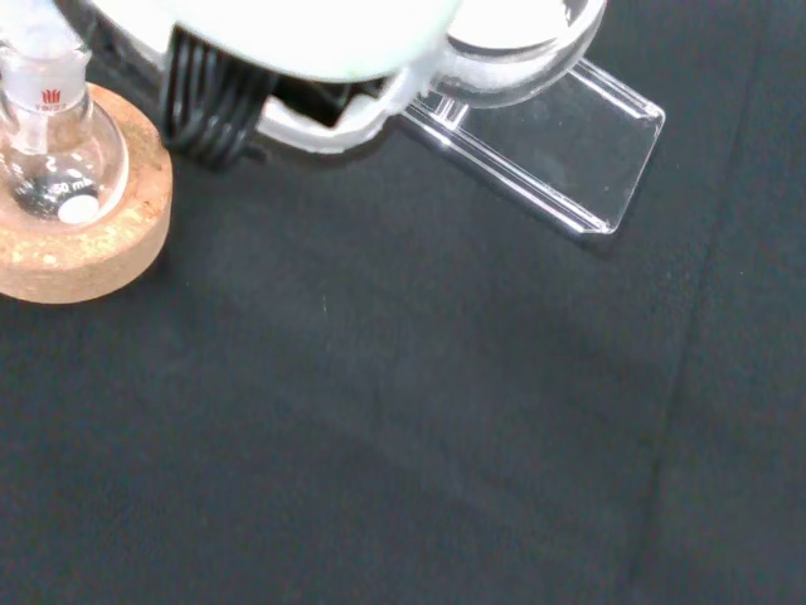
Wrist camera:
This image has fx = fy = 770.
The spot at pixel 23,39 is 10 cm above the work surface.
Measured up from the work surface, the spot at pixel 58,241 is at 3 cm.
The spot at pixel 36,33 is 10 cm above the work surface.
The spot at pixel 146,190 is 3 cm above the work surface.
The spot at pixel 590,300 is 0 cm above the work surface.
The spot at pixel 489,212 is 0 cm above the work surface.
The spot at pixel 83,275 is 2 cm above the work surface.
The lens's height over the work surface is 28 cm.
